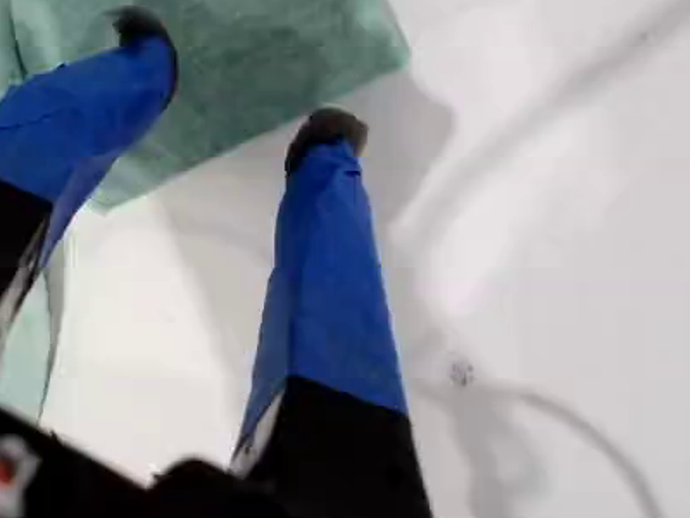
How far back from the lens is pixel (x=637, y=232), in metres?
About 0.157 m.
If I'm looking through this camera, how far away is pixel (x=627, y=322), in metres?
0.166 m, roughly.
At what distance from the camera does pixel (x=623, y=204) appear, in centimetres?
Depth: 15.6 cm.
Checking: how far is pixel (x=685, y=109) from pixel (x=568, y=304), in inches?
Straight line: 1.7 in.
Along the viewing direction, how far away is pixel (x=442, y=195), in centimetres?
Somewhere near 16.8 cm.
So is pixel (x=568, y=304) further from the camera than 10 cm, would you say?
Yes.
